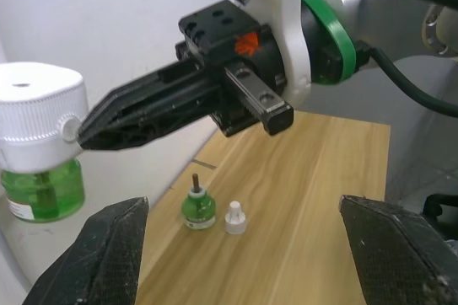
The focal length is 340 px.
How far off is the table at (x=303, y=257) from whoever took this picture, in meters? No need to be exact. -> Roughly 0.39 meters from the viewpoint.
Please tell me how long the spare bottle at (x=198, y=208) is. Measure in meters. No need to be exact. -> About 0.07 meters, I think.
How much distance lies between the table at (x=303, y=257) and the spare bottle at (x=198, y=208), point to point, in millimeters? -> 142 millimeters
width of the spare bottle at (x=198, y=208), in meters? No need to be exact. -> It's about 0.04 meters across.
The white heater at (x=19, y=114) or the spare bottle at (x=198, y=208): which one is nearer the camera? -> The white heater is the nearer one.
